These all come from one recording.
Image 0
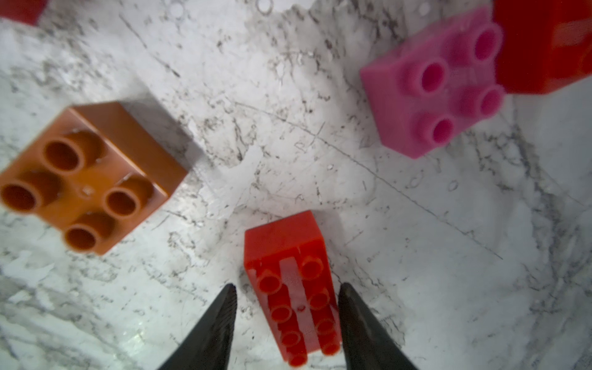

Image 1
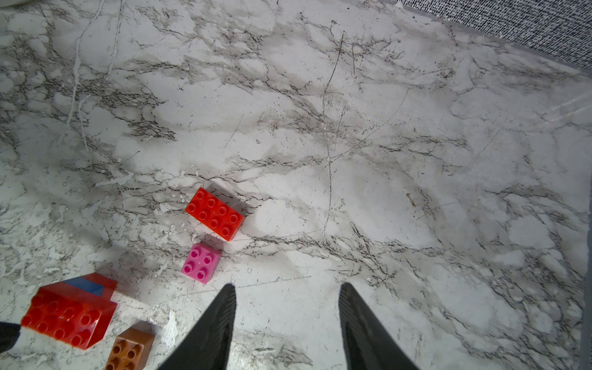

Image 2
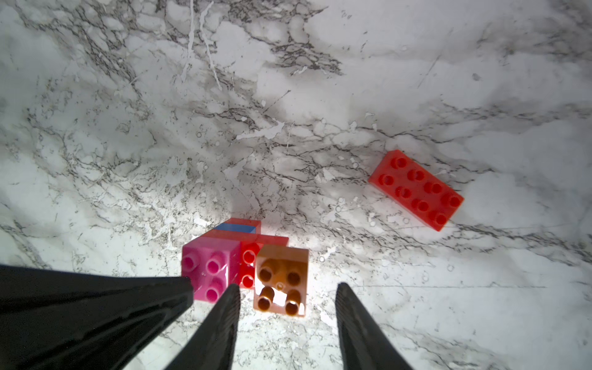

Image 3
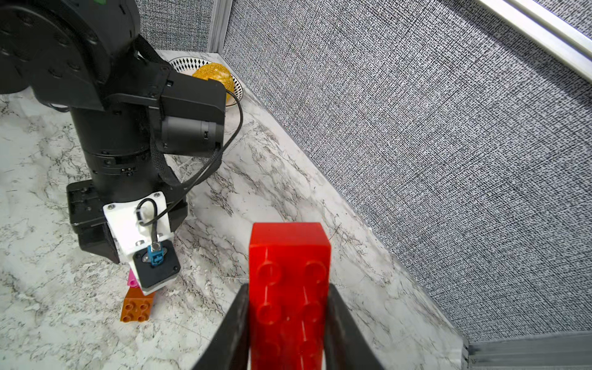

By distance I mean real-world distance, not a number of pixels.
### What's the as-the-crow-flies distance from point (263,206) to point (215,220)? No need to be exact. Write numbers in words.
one hundred sixteen millimetres

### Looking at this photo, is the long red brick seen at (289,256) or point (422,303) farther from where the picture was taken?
point (422,303)

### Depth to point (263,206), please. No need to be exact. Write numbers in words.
four hundred eighty-seven millimetres

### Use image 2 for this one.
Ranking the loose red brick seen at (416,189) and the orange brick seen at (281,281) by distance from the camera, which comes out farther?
the loose red brick

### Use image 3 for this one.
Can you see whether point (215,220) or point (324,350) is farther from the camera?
point (215,220)

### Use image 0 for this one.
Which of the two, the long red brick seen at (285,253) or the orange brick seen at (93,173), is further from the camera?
the long red brick

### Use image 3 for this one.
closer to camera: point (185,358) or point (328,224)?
point (185,358)

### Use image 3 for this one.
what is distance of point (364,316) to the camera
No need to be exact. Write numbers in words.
four hundred thirty-seven millimetres

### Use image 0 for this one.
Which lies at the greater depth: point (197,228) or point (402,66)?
point (197,228)

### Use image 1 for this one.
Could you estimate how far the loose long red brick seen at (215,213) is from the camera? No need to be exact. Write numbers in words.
two hundred forty-seven millimetres

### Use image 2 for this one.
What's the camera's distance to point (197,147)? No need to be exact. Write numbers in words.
two hundred eight millimetres

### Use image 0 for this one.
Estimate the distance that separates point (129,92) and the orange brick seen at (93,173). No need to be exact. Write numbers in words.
twenty-eight millimetres

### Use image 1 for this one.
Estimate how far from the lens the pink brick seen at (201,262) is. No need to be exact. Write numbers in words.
two hundred thirty-five millimetres

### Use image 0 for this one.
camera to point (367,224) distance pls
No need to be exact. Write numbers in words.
one hundred six millimetres

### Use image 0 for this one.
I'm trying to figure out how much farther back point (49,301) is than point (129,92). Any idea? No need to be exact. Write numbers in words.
twenty-one millimetres

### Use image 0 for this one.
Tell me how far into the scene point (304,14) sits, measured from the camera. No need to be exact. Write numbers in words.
seventy millimetres

